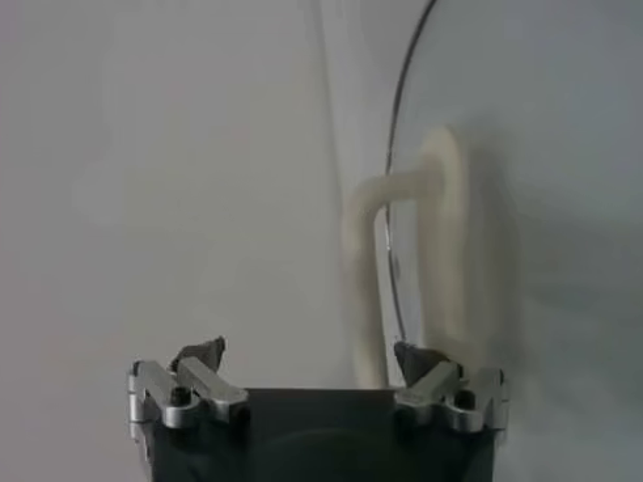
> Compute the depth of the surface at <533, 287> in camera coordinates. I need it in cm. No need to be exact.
roughly 19 centimetres
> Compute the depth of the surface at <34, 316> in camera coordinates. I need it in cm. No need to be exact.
roughly 49 centimetres
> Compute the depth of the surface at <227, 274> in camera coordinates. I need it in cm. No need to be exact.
roughly 51 centimetres
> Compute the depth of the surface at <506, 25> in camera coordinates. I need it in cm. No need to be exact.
roughly 18 centimetres
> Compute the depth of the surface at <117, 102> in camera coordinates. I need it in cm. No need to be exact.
roughly 47 centimetres
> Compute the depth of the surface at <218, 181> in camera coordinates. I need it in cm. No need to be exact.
roughly 49 centimetres
